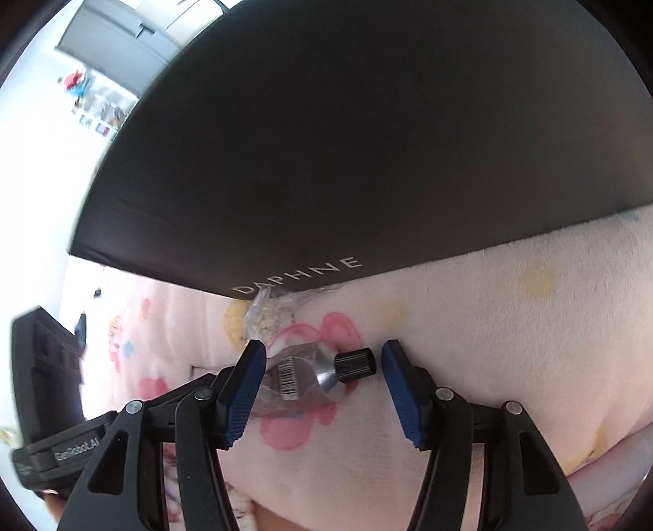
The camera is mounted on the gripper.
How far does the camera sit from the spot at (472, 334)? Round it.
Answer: Approximately 4 in.
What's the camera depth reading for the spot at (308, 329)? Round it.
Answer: Approximately 5 in.
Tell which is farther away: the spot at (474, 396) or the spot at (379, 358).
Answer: The spot at (379, 358).
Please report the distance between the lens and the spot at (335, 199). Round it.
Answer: Approximately 3 in.
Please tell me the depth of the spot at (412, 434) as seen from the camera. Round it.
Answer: Approximately 3 in.
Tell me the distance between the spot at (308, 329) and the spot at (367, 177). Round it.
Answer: Approximately 4 in.
